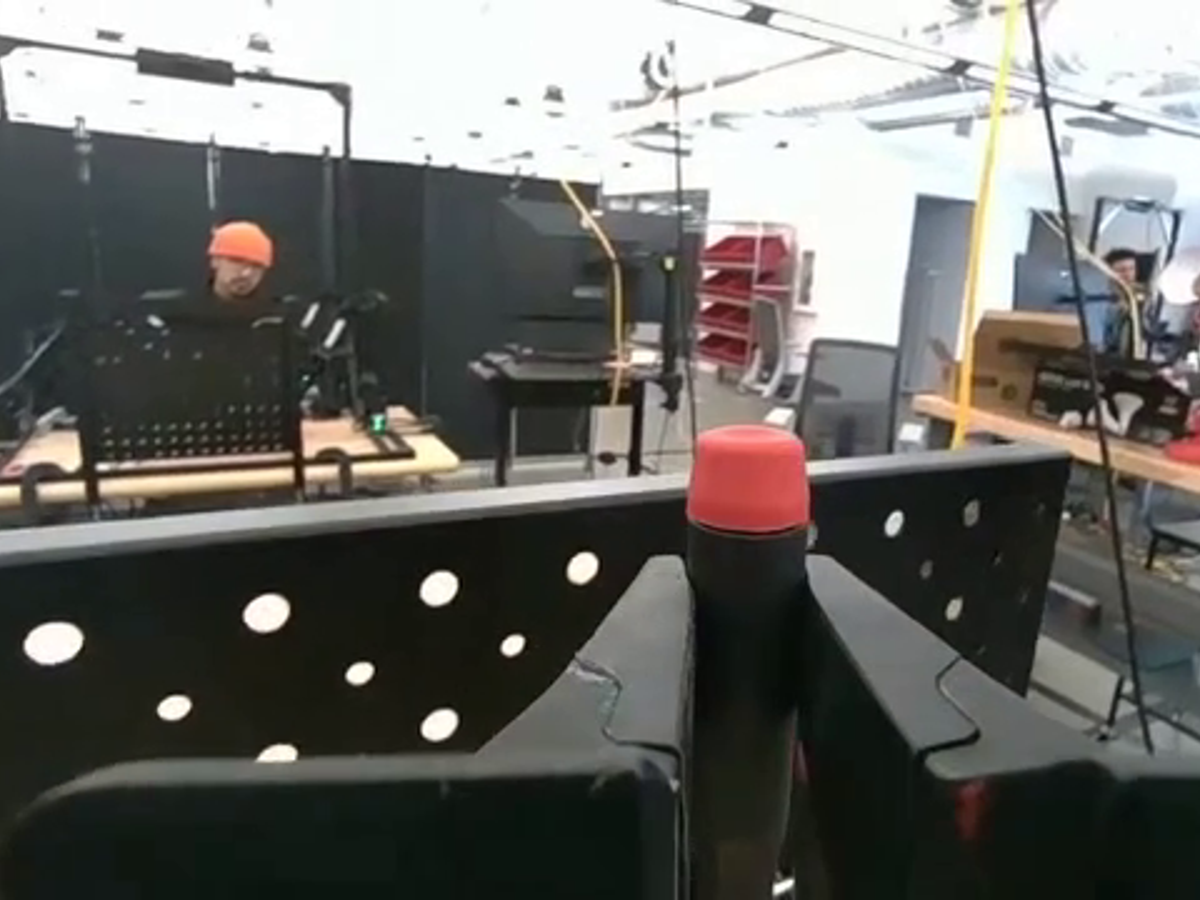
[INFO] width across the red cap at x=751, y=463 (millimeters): 14
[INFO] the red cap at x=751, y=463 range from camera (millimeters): 96
